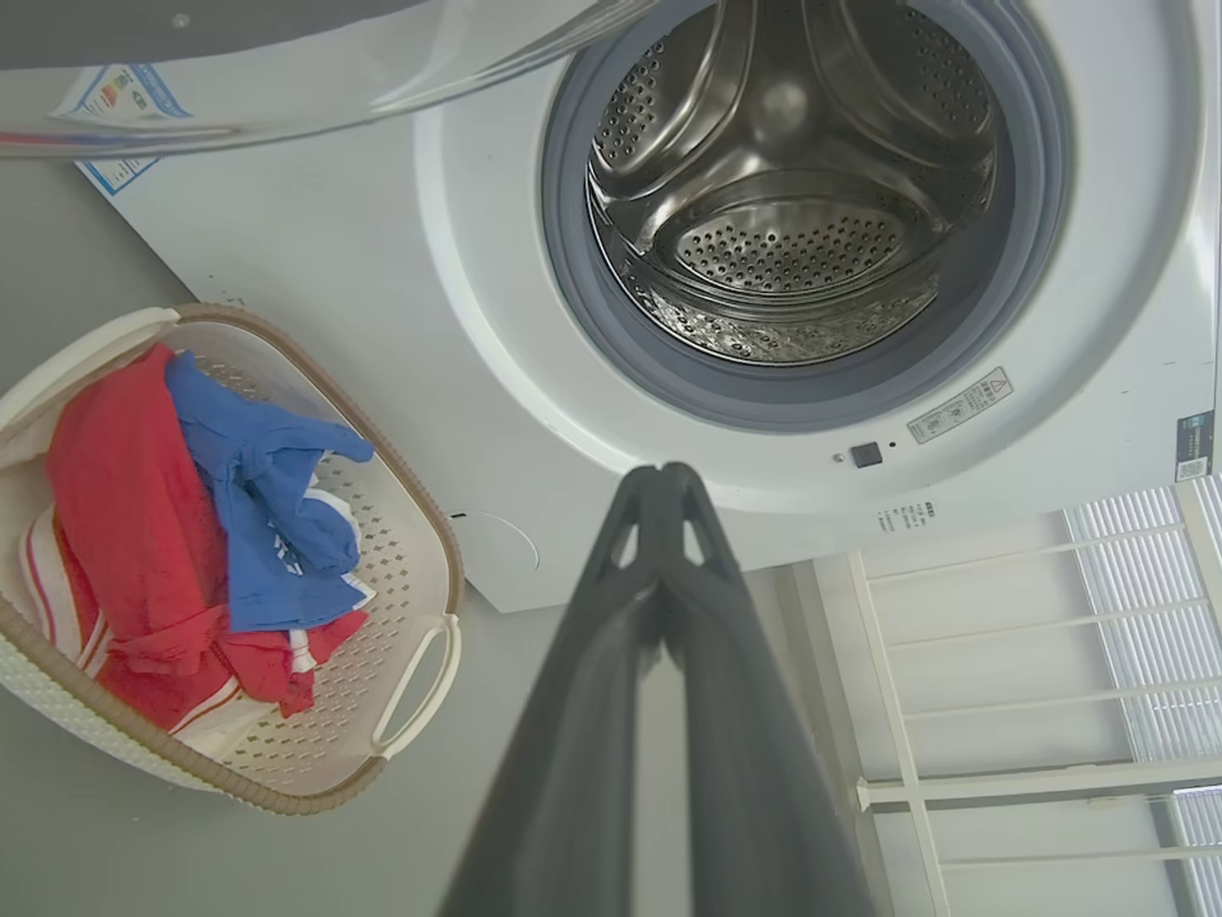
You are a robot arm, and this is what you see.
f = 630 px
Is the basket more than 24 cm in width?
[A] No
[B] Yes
B
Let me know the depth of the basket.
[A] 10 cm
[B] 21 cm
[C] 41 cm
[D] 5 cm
C
